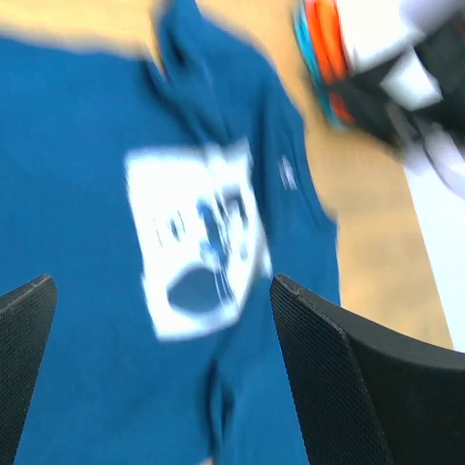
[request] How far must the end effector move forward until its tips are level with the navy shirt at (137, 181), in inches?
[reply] 7.9
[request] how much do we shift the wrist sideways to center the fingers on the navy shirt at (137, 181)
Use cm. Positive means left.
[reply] 3.3
